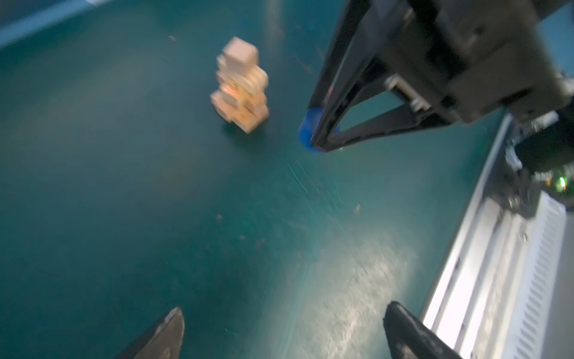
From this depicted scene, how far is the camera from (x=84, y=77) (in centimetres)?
31.4

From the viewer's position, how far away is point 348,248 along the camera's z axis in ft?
0.860

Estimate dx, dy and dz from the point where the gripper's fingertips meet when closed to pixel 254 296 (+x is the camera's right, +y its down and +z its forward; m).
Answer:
(-0.032, 0.053, 0.137)

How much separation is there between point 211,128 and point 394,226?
0.298m

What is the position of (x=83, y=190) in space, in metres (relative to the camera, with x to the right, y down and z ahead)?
(-0.250, -0.011, 0.252)

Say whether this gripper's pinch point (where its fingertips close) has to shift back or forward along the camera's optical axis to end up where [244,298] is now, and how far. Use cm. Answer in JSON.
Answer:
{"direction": "forward", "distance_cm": 13.5}

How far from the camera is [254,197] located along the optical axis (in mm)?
273

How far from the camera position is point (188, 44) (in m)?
0.364

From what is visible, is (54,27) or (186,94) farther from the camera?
(54,27)

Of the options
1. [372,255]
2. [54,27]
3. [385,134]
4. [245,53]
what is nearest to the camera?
[385,134]

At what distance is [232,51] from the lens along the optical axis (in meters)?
0.237

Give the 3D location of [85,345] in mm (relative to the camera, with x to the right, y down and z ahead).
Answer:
(-197, 136, 200)

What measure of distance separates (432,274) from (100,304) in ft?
1.290

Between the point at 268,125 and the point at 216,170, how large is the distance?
10.7 centimetres

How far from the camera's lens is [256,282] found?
0.237 meters

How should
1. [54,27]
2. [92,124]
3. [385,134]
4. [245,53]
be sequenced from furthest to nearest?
[54,27] → [92,124] → [245,53] → [385,134]

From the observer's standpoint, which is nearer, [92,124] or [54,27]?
[92,124]

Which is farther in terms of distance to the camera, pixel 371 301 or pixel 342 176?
pixel 342 176

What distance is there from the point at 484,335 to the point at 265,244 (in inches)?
11.12

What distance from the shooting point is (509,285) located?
26.6 cm

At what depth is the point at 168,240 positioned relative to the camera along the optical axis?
243 mm

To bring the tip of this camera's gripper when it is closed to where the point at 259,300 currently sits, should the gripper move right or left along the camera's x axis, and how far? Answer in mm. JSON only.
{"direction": "left", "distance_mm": 26}

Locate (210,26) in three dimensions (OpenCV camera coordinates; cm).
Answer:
(-13.9, -30.9, 38.7)

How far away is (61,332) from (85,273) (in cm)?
5.3

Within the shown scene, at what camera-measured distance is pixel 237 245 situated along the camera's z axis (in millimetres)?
249

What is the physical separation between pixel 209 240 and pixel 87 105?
0.271 meters

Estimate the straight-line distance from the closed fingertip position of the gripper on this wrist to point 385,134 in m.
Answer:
0.110
